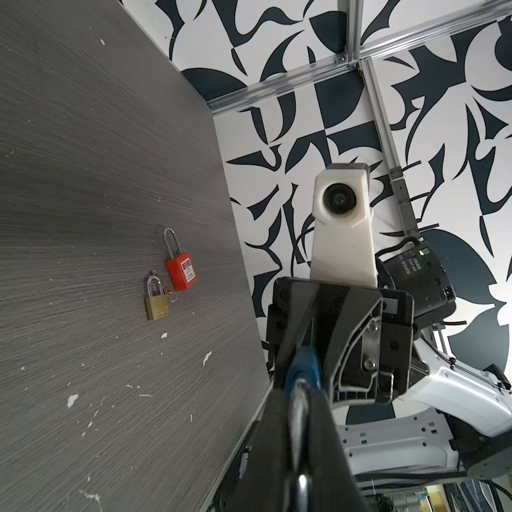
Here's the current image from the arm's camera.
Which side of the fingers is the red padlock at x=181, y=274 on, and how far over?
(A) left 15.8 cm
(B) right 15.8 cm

A

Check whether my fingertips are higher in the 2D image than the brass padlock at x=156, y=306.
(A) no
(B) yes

A

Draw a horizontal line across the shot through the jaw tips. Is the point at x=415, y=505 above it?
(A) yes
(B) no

B

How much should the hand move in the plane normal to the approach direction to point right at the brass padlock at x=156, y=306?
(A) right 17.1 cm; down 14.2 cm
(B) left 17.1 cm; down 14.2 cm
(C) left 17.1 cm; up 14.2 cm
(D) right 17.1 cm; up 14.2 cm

B

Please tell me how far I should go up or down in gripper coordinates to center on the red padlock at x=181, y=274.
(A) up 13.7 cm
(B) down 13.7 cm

B

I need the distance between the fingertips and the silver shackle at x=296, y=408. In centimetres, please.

1.5 cm

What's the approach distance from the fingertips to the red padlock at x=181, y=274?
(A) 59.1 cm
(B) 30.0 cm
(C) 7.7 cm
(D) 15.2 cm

B

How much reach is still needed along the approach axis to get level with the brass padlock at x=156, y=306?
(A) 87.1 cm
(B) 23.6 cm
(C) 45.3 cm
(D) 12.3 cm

B

